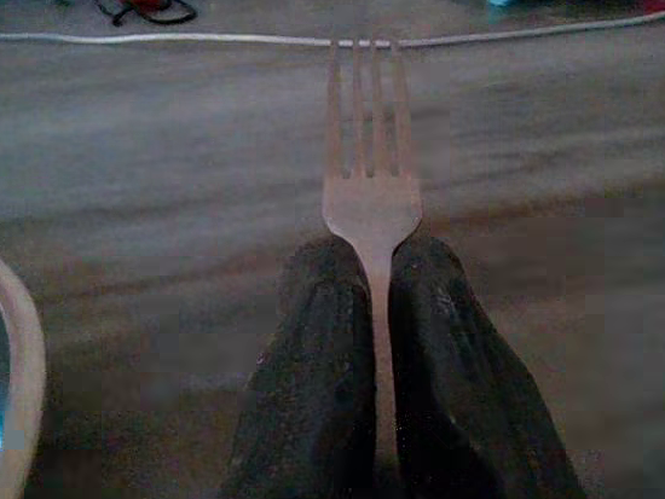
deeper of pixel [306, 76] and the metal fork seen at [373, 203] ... pixel [306, 76]
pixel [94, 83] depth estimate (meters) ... 0.243
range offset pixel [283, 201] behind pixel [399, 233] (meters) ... 0.073
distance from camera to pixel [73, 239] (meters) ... 0.167
